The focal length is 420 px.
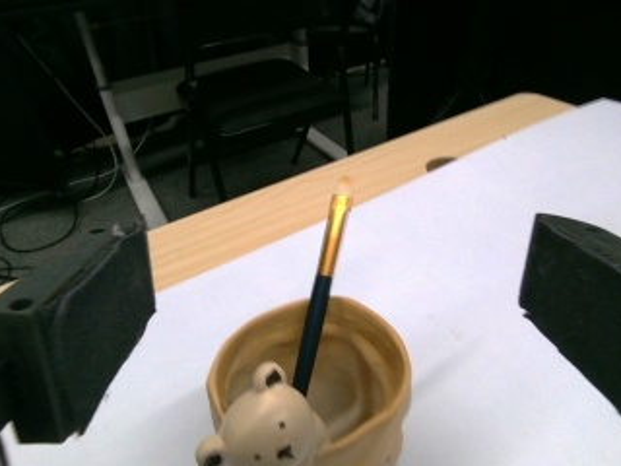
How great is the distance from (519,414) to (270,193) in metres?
0.29

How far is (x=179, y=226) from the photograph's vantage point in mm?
391

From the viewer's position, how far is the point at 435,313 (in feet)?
0.90

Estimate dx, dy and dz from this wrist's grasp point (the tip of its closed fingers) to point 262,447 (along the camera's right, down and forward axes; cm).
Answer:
(-2.3, 5.8, 0.6)

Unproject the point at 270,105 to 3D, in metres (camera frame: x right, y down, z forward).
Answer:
(-0.106, -0.339, 1.122)

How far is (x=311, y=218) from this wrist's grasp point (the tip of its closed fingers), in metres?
0.28

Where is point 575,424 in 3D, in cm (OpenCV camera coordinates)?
(13.6, 9.8, 21.4)

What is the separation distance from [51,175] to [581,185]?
162.3 cm

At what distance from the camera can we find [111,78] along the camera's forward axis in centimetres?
141.6

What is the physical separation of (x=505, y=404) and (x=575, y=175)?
0.26 metres

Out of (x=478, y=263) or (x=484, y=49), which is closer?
(x=478, y=263)

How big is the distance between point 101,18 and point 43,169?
0.56 meters

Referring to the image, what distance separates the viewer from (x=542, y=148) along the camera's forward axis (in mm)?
426

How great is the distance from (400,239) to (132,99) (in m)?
1.38

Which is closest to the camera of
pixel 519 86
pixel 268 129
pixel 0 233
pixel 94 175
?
pixel 268 129

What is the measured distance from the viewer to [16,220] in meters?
1.50

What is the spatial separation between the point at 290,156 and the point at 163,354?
4.899ft

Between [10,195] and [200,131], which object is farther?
[10,195]

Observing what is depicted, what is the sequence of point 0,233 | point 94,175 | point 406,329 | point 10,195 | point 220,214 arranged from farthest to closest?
point 94,175 > point 10,195 > point 0,233 > point 220,214 > point 406,329

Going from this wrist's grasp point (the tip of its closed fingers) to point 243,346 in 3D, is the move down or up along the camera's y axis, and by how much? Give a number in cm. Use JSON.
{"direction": "down", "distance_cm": 4.6}

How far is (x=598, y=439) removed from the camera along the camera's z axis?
20.7 cm

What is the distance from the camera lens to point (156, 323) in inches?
10.90

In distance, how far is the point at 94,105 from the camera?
1544 millimetres

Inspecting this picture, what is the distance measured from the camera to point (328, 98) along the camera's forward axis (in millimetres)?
1147

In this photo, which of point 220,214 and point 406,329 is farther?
point 220,214

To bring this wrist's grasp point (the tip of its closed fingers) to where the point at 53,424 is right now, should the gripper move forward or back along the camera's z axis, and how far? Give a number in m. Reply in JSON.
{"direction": "back", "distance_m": 0.048}

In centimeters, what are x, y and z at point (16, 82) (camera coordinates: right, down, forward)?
(-91.0, -46.6, 129.2)
